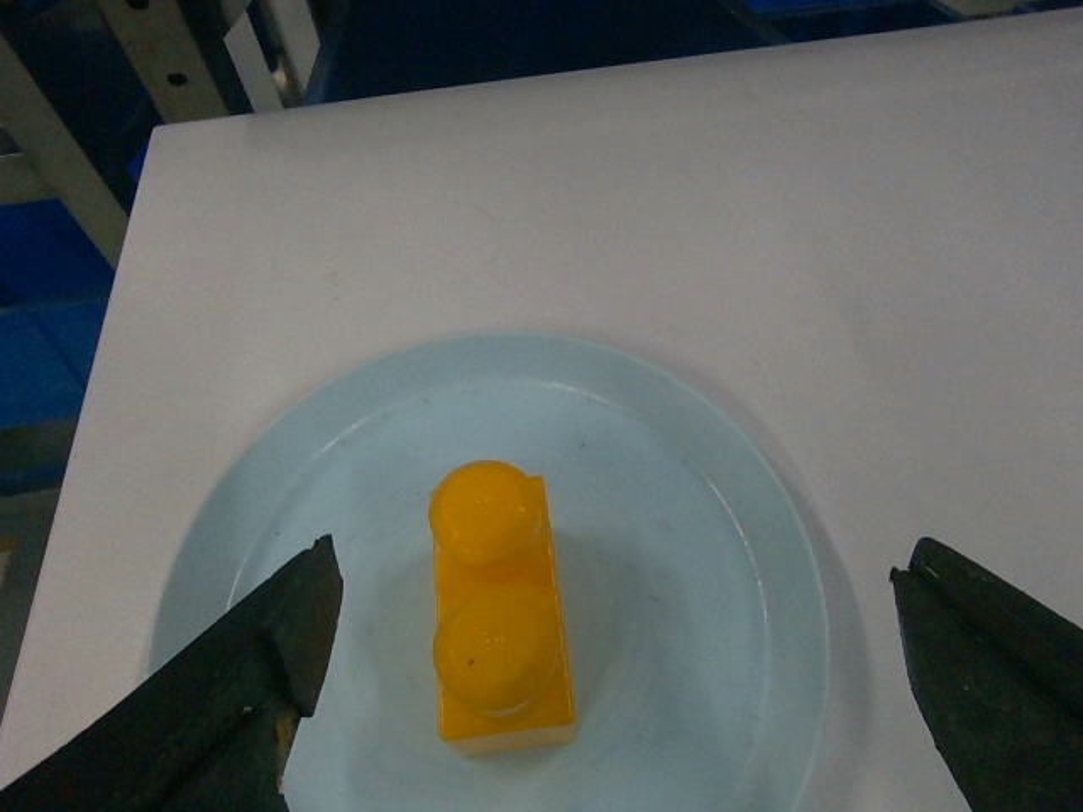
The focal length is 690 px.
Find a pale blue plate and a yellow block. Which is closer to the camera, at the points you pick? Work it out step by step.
Pale blue plate: at (692, 493), depth ≈ 21.7 cm
Yellow block: at (494, 613), depth ≈ 14.4 cm
Comparison: 14.4 < 21.7
Closer: yellow block
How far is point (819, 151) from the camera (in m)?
0.323
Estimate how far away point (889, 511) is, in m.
0.215
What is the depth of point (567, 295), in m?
0.274
